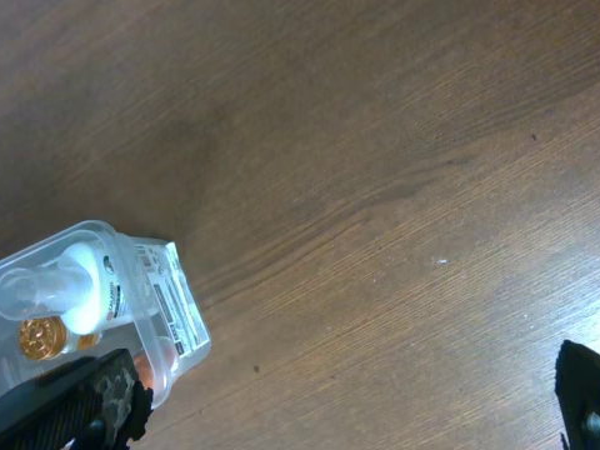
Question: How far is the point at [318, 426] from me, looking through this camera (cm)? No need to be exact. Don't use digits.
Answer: thirty-four centimetres

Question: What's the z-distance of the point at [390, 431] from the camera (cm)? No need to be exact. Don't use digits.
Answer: thirty-three centimetres

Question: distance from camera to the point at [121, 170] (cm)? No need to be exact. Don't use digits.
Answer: thirty-nine centimetres

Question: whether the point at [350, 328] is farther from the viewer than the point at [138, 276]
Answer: yes

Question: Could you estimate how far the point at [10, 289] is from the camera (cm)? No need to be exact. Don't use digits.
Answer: twenty-five centimetres

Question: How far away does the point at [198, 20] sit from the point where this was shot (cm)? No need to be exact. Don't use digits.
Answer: thirty-eight centimetres

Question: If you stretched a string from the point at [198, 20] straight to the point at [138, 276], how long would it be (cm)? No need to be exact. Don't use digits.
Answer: twenty-four centimetres

